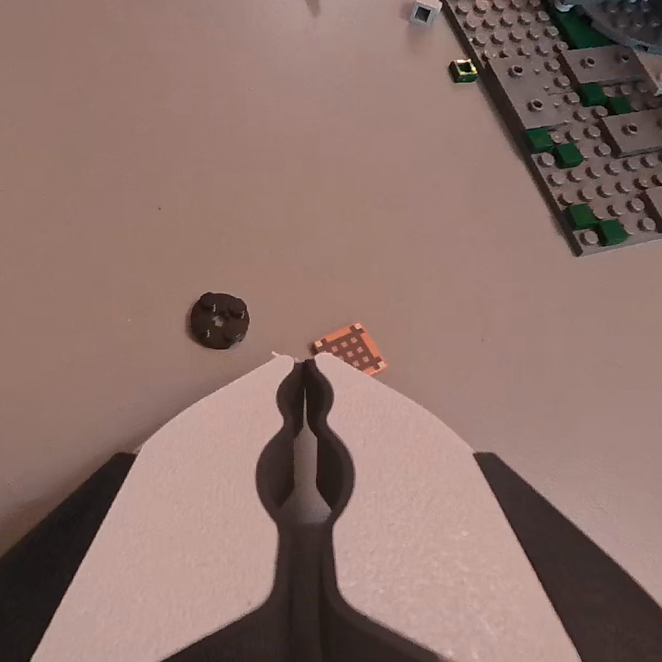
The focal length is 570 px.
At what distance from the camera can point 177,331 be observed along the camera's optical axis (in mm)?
157

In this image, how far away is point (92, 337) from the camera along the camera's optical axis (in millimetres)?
151

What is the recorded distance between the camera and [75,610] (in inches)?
2.56

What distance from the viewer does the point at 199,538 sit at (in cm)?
7.6

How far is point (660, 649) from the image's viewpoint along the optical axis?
64 mm

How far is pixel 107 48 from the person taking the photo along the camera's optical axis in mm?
197

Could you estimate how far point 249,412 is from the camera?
10.4 centimetres

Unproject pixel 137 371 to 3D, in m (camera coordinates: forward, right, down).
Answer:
(0.149, -0.052, 0.012)

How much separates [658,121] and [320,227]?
13.6cm

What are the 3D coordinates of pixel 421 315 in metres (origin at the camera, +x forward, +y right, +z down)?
(0.175, 0.026, -0.003)

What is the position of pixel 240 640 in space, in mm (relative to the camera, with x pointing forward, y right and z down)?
(64, -11, 37)

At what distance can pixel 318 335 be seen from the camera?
165mm

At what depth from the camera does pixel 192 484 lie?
0.282ft
